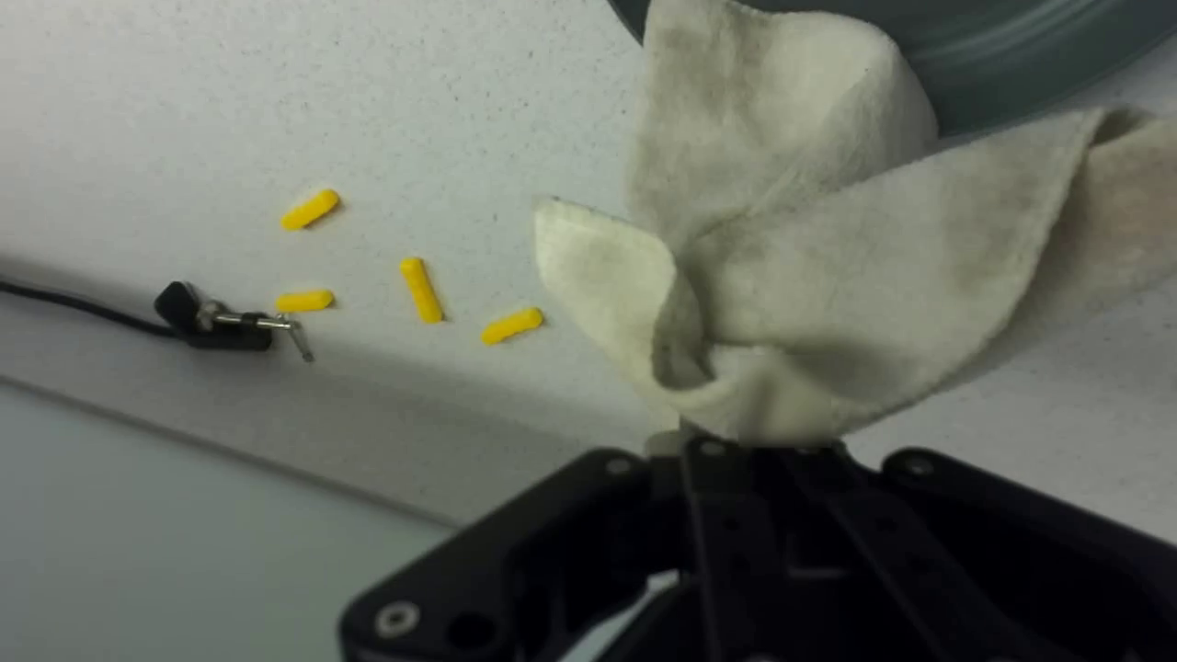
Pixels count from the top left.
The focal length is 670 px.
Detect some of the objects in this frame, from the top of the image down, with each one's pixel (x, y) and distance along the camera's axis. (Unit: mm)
dark green plate: [981, 64], 279 mm
yellow foam piece: [300, 217], 477 mm
yellow foam piece: [309, 301], 536 mm
yellow foam piece: [428, 308], 493 mm
yellow foam piece: [531, 318], 471 mm
black clamp: [207, 325], 583 mm

